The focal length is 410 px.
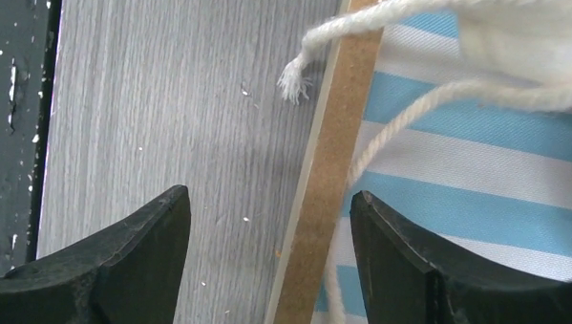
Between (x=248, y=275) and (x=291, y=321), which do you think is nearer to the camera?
(x=291, y=321)

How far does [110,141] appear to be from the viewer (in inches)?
9.88

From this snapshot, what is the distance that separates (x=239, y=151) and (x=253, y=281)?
0.271 feet

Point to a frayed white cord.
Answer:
[374,20]

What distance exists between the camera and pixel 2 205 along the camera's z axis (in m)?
0.253

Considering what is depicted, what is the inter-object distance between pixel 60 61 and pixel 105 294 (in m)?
0.214

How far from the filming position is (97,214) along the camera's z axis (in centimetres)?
25.6

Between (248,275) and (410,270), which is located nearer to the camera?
(410,270)

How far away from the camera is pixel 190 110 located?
0.821ft

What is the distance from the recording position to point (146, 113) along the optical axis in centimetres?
25.0

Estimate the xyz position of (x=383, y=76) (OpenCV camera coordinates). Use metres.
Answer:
(0.039, -0.034, 0.164)

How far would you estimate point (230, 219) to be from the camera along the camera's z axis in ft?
0.847

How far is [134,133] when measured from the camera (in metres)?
0.251

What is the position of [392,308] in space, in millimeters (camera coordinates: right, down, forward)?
(26, 35, 101)

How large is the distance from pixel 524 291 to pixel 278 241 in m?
0.217

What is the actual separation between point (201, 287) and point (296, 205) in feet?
0.451

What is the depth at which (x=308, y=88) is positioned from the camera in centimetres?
25.1

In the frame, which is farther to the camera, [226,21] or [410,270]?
[226,21]
